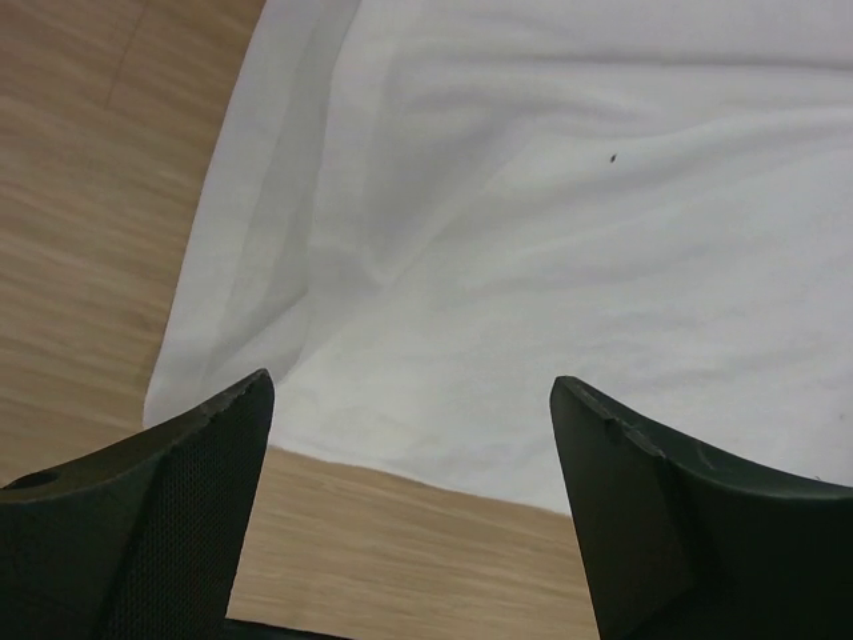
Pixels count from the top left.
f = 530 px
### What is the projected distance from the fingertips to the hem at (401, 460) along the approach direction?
3.9 cm.

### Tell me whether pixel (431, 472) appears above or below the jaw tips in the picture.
Below.

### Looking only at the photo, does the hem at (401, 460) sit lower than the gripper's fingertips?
Yes.

